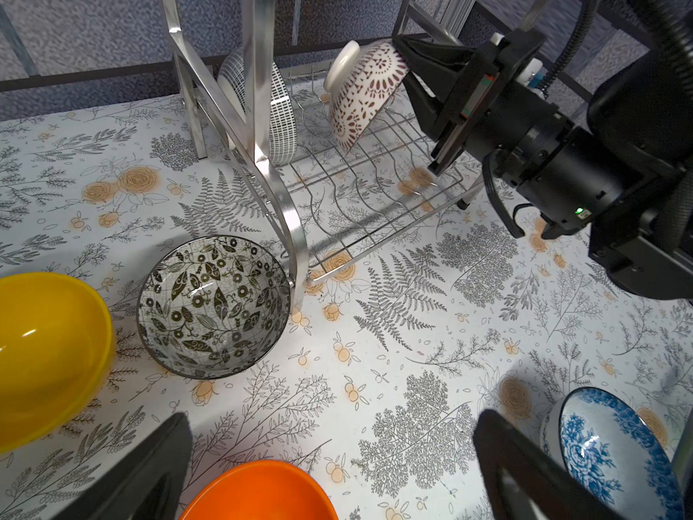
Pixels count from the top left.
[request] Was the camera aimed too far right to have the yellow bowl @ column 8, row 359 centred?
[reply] yes
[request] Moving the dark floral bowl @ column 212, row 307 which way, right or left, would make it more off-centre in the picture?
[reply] left
